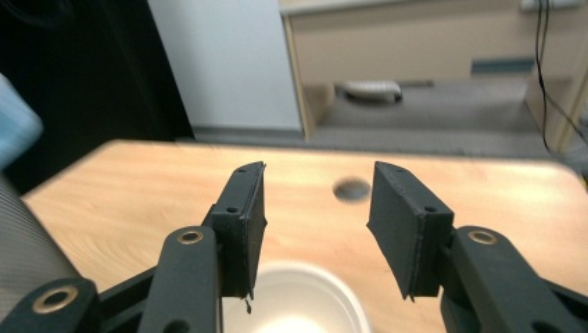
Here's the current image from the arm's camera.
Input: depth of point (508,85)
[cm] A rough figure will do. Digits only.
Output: 188
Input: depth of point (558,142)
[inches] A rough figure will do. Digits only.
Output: 50
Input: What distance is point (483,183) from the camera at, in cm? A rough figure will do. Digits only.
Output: 37
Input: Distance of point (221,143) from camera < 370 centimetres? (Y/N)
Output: Y.
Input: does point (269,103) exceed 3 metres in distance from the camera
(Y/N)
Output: N.
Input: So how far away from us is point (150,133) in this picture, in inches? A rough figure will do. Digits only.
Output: 66
